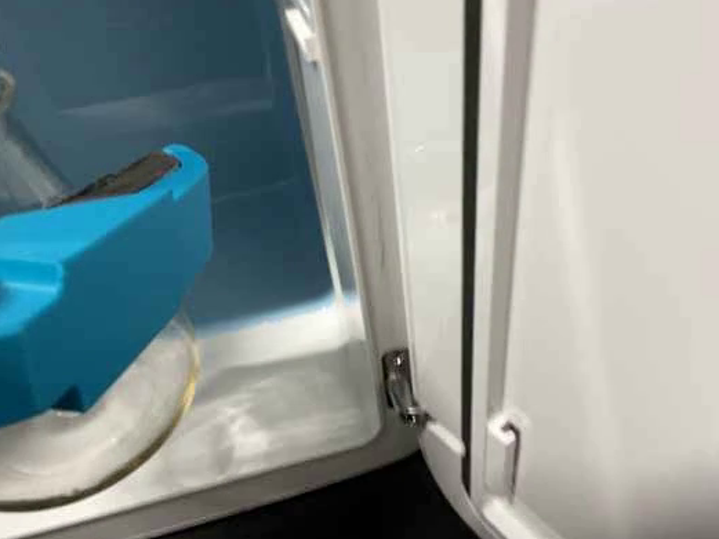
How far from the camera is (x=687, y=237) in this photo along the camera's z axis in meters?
0.104

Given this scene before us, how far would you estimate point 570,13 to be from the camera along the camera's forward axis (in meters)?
0.102

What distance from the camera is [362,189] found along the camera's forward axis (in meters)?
0.178

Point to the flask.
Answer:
(83, 445)

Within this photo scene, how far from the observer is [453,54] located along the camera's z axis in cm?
12.4

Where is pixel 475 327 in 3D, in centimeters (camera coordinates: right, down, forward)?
(3.2, 1.6, 16.5)

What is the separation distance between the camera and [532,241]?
0.137m

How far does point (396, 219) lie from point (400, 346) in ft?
0.193

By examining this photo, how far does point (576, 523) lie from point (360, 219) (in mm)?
112

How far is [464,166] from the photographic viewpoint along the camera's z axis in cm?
13.7

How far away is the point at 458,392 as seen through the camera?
7.44 inches

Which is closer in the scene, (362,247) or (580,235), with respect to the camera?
(580,235)

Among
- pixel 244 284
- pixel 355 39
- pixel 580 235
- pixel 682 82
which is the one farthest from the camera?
pixel 244 284

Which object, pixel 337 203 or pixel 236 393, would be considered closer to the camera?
pixel 337 203

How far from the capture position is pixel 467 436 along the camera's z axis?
198 mm

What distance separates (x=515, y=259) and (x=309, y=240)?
0.723 ft

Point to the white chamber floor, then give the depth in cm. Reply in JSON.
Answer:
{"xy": [276, 412], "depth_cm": 26.9}

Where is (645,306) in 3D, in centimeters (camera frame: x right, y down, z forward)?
(5.7, 0.7, 11.9)

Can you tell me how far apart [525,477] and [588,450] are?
0.041 meters
